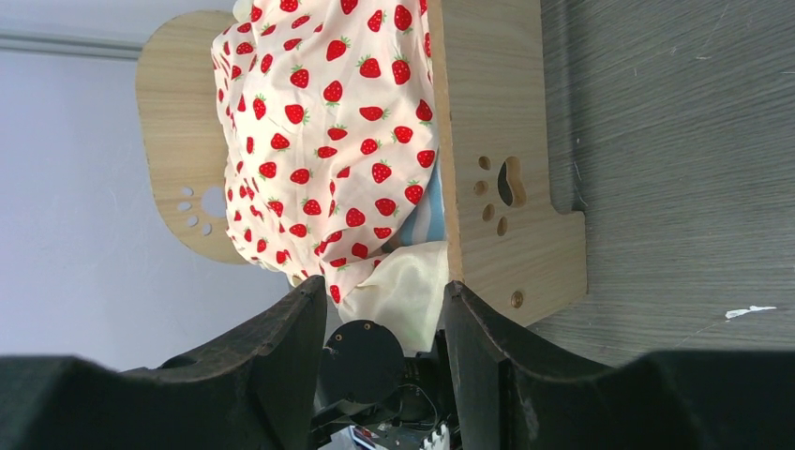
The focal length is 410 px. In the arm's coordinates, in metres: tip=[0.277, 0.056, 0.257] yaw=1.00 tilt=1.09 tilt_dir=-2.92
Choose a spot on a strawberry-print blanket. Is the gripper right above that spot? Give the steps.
Strawberry-print blanket: at (322, 65)
Where the gripper would land: (659, 214)
Error right in the picture: about -0.183 m
Error up in the picture: about 0.111 m
Picture right, in the arm's axes = (cos(yaw), sin(yaw)) = (cos(1.00), sin(1.00)) = (0.540, 0.841)
Picture up, in the arm's axes = (-sin(yaw), cos(yaw)) = (-0.841, 0.540)
Move = error right * picture right + error up * picture up = -0.183 * (0.540, 0.841) + 0.111 * (-0.841, 0.540) = (-0.192, -0.094) m
New position = tip + move = (0.277, 0.056) + (-0.192, -0.094) = (0.085, -0.038) m
Length of the move = sqrt((-0.192)^2 + (-0.094)^2) = 0.214 m
Lined up (within 0.02 m)? 0.214 >= 0.02, so no
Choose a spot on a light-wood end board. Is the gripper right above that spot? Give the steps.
Light-wood end board: at (520, 266)
Where the gripper would land: (659, 214)
Error right in the picture: about -0.050 m
Error up in the picture: about -0.035 m
Picture right, in the arm's axes = (cos(yaw), sin(yaw)) = (cos(1.00), sin(1.00)) = (0.540, 0.841)
Picture up, in the arm's axes = (-sin(yaw), cos(yaw)) = (-0.841, 0.540)
Move = error right * picture right + error up * picture up = -0.050 * (0.540, 0.841) + (-0.035) * (-0.841, 0.540) = (0.002, -0.061) m
New position = tip + move = (0.277, 0.056) + (0.002, -0.061) = (0.279, -0.005) m
Length of the move = sqrt(0.002^2 + (-0.061)^2) = 0.061 m
Lined up (within 0.02 m)? 0.061 >= 0.02, so no
